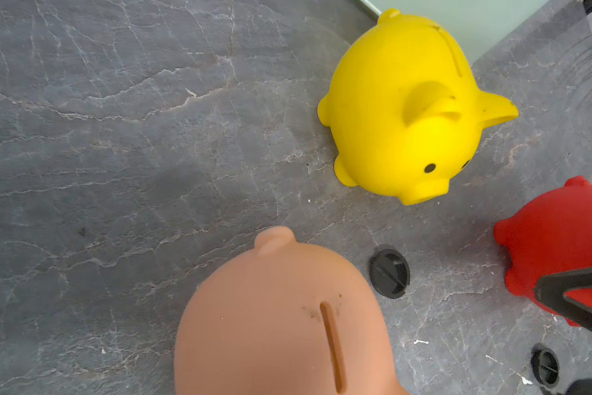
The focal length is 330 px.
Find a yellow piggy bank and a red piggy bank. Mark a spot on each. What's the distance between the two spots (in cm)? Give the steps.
Yellow piggy bank: at (405, 109), depth ≈ 19.6 cm
Red piggy bank: at (577, 229), depth ≈ 27.7 cm
Difference in the image plane ≈ 17.5 cm
Depth difference = 27.7 - 19.6 = 8.1 cm
Distance = √(difference in the image plane² + depth difference²) = √(17.5² + 8.1²) = 19.3 cm
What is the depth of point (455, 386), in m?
0.281
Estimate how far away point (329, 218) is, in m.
0.260
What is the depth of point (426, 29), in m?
0.206
